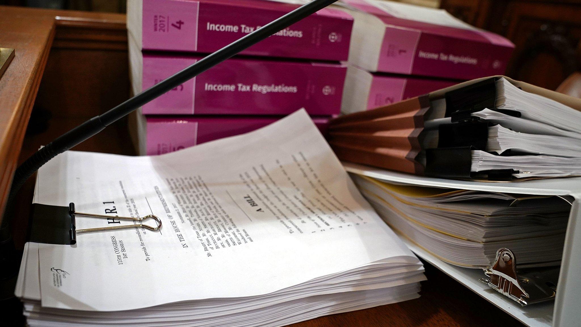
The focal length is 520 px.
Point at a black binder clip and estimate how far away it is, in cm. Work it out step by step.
Location: (65, 226)
Edge pixels: (32, 225), (161, 223)
Size in pixels = sqrt((161 - 32)^2 + (225 - 223)^2) = 129 px
True size ≈ 9.2 cm
Distance = focal length * true size / size in pixels = 520 * 9.2 / 129 = 37.1 cm
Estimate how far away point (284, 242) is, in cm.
40.6
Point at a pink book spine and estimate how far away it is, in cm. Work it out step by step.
Location: (246, 87)
Edge pixels: (141, 85), (342, 88)
Size in pixels = sqrt((342 - 141)^2 + (88 - 85)^2) = 201 px
True size ≈ 21.0 cm
Distance = focal length * true size / size in pixels = 520 * 21.0 / 201 = 54.3 cm
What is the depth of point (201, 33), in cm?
50.0
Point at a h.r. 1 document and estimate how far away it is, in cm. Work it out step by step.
Location: (208, 220)
Edge pixels: (40, 247), (368, 206)
Size in pixels = sqrt((368 - 40)^2 + (247 - 206)^2) = 331 px
True size ≈ 26.9 cm
Distance = focal length * true size / size in pixels = 520 * 26.9 / 331 = 42.3 cm
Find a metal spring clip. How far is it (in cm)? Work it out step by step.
Location: (521, 280)
Edge pixels: (484, 269), (555, 291)
Size in pixels = sqrt((555 - 484)^2 + (291 - 269)^2) = 74 px
True size ≈ 5.3 cm
Distance = focal length * true size / size in pixels = 520 * 5.3 / 74 = 37.2 cm
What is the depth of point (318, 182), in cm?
51.0
